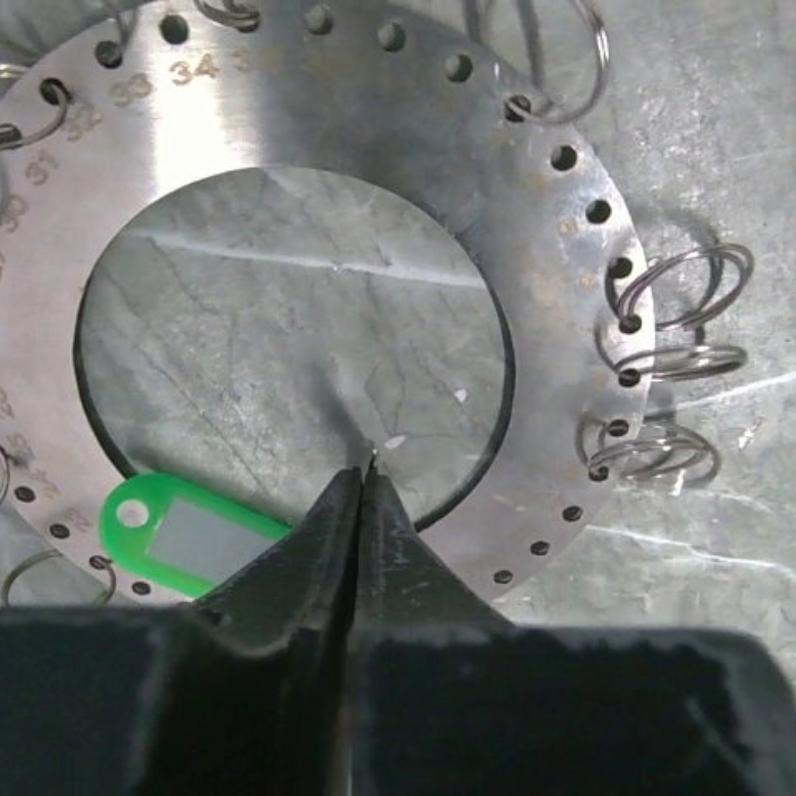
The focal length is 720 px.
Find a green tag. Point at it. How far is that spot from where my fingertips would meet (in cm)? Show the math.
Where the fingertips would meet: at (365, 486), depth ~ 14.9 cm
Green tag: at (178, 534), depth ~ 14.9 cm
Forward = object depth - fingertip depth = 14.9 - 14.9 = 0.0 cm
Right of the fingertips ~ -3.9 cm
Down from the fingertips ~ 1.0 cm
Distance = sqrt(forward**2 + right**2 + down**2) = sqrt(0.0**2 + (-3.9)**2 + 1.0**2) = 4.0 cm
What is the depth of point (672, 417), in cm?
14.8
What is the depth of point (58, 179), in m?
0.12
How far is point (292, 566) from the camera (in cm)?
9.3
